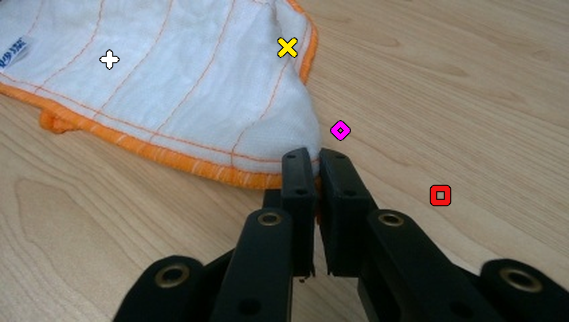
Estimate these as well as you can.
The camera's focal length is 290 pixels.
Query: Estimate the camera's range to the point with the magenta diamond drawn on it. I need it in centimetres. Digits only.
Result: 16.6
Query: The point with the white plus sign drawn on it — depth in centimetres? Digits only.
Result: 17.9
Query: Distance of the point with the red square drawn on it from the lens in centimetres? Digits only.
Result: 14.7
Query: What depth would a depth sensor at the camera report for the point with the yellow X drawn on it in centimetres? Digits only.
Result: 19.5
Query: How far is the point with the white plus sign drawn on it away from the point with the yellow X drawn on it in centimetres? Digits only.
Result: 11.3
